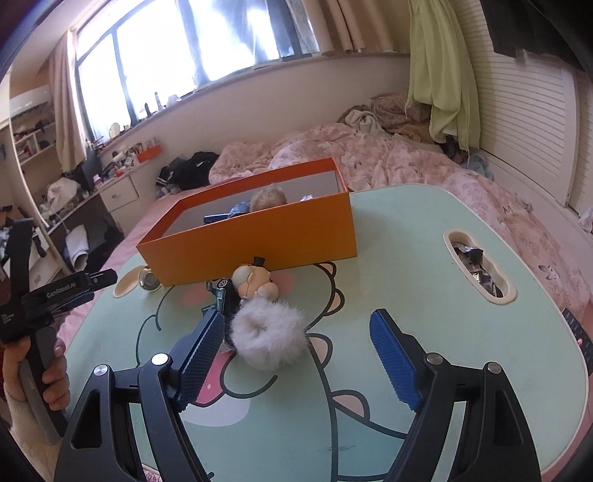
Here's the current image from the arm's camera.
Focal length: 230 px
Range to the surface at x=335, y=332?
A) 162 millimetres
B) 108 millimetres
A) 162 millimetres

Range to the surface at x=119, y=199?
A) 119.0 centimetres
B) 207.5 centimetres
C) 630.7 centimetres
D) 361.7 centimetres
A) 119.0 centimetres

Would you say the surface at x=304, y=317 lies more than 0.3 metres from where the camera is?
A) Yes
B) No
B) No

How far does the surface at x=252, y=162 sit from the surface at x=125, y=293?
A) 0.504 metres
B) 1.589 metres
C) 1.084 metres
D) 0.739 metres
C) 1.084 metres

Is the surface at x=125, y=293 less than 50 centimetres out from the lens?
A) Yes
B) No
A) Yes

